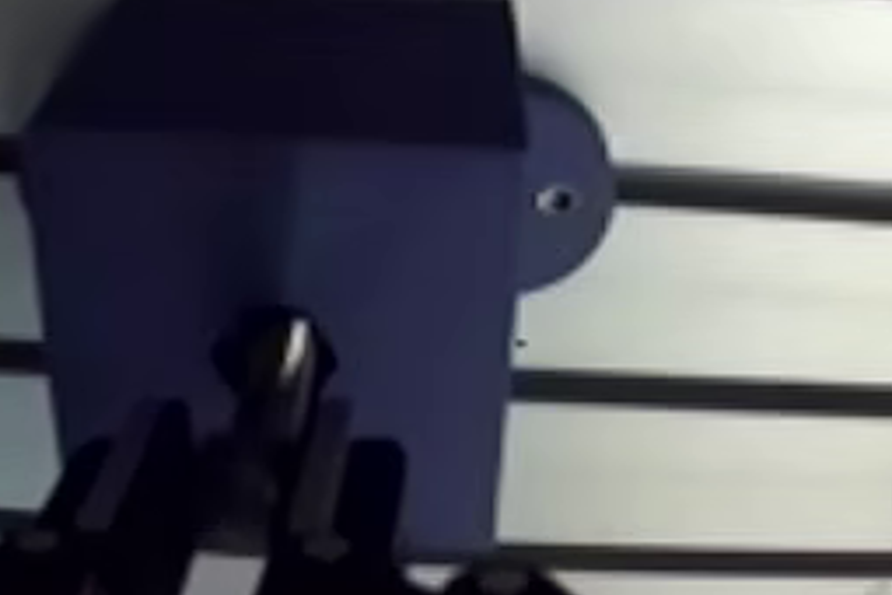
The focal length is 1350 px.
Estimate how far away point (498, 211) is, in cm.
19.5
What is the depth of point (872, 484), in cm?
31.3
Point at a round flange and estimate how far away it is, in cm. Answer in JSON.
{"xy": [568, 169], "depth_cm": 25.7}
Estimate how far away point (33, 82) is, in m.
0.26
